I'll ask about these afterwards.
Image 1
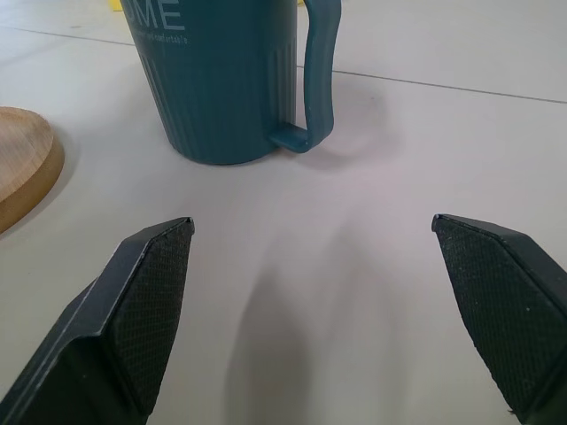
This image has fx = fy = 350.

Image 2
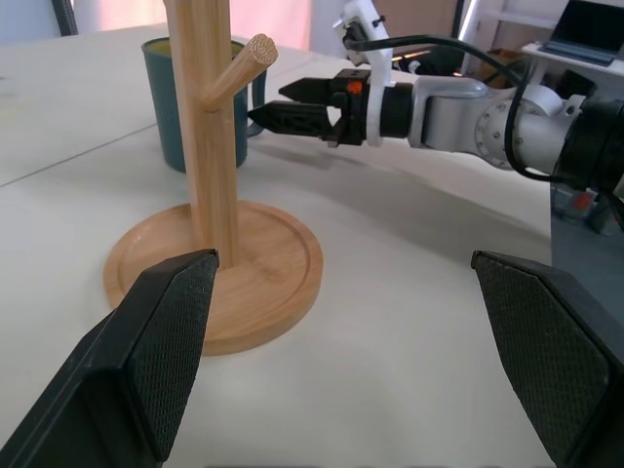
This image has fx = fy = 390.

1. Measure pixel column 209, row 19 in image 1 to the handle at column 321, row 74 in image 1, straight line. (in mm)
approximately 51 mm
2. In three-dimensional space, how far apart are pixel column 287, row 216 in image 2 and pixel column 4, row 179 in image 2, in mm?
approximately 231 mm
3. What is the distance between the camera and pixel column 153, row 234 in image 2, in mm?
approximately 244 mm
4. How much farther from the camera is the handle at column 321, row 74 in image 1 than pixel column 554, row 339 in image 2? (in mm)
84 mm
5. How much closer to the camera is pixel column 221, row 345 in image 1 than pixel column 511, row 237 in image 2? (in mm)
185 mm
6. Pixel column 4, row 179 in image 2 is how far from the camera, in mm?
approximately 300 mm
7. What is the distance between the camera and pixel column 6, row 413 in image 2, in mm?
approximately 162 mm
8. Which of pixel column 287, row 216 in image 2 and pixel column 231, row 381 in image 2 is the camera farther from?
pixel column 287, row 216 in image 2
